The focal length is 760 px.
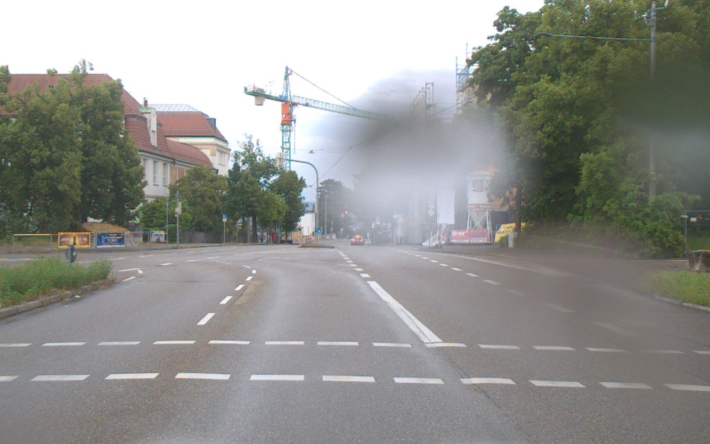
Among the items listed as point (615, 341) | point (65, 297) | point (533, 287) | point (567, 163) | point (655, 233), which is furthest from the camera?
point (567, 163)

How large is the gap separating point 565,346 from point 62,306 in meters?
9.55

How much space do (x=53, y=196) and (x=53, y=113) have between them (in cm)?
560

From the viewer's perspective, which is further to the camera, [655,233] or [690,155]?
[690,155]

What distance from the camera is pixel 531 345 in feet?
32.8

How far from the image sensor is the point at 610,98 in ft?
122

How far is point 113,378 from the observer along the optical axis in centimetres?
736

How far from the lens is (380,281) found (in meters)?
20.4

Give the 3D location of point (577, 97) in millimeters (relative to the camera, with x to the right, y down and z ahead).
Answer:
(11157, -5944, 38393)

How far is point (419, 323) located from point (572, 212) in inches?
1143

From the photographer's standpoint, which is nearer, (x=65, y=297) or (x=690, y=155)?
(x=65, y=297)

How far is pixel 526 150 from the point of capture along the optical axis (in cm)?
3840

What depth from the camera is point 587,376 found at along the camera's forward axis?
797 cm

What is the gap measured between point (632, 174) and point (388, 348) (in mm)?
28500

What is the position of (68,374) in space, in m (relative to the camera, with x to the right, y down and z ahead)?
(-2.88, 1.46, 7.57)

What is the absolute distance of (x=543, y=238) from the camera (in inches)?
1781

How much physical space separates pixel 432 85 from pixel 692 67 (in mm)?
39271

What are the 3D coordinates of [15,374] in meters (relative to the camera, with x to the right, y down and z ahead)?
(-3.43, 1.46, 7.60)

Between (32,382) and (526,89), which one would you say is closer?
(32,382)

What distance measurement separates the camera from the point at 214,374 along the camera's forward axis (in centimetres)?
765

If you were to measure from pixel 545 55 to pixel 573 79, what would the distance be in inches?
153

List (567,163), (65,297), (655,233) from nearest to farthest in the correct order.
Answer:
(65,297) < (655,233) < (567,163)

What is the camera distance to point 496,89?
154 feet
